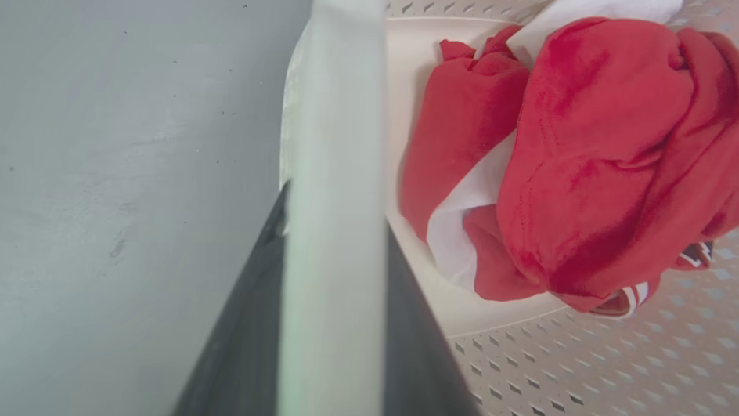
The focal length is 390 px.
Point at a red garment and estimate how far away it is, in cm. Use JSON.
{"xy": [647, 123], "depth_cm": 16.8}
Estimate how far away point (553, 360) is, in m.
0.23
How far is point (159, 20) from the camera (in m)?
0.23
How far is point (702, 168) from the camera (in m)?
0.16
